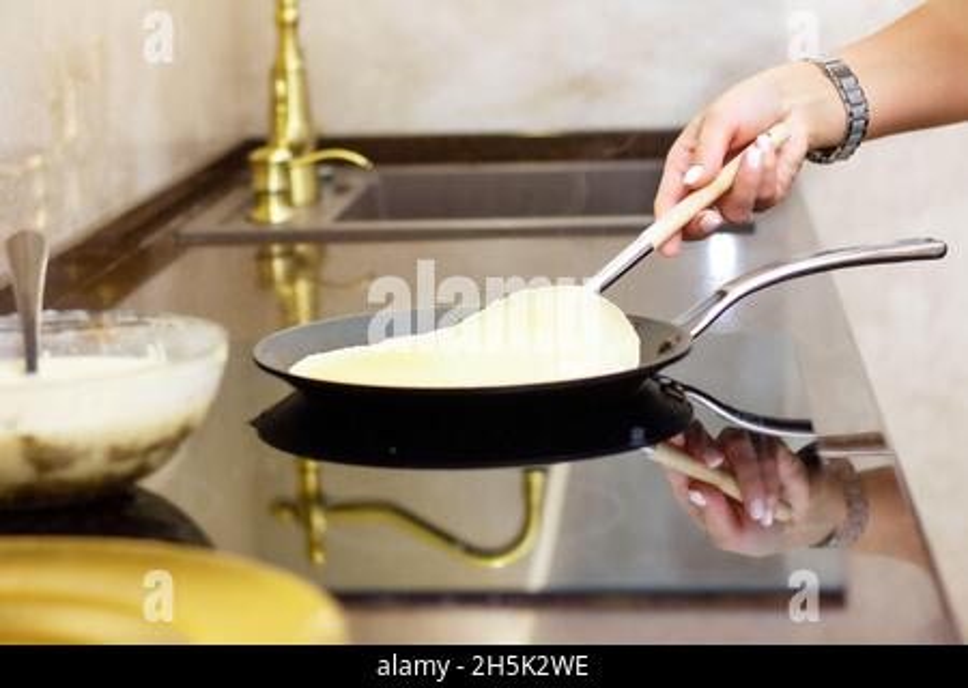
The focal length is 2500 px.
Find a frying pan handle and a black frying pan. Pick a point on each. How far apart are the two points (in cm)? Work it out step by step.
Frying pan handle: pixel (805, 269), depth ≈ 144.6 cm
Black frying pan: pixel (558, 394), depth ≈ 130.7 cm
Gap across the image ≈ 16.3 cm
Depth gap = 144.6 − 130.7 = 13.9 cm
Distance = √(gap across the image² + depth gap²) = √(16.3² + 13.9²) = 21.4 cm
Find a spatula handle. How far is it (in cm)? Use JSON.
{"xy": [676, 218], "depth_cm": 150.4}
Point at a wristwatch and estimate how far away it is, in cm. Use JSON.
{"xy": [850, 108], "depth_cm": 172.3}
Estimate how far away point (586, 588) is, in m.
1.12
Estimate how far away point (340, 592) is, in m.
1.11
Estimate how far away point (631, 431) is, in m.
1.32
